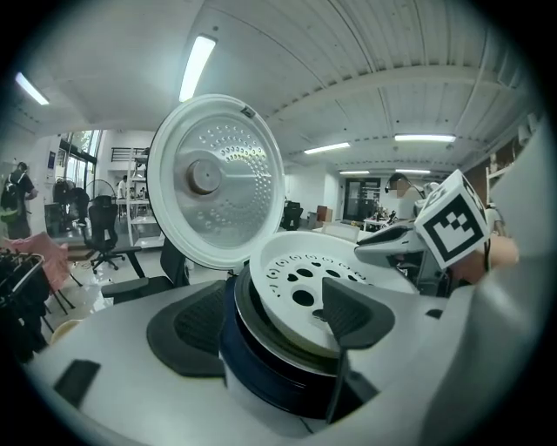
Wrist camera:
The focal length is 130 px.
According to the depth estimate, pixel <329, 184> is 5163mm from the camera.
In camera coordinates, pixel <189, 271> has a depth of 1709mm.
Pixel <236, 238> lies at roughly 209mm from the camera.
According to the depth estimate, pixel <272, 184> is 294mm from the camera.
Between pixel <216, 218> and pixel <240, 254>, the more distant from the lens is pixel <240, 254>.
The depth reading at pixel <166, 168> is 102mm.
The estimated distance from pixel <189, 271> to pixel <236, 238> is 2110mm.
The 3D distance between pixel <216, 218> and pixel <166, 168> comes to 90mm.
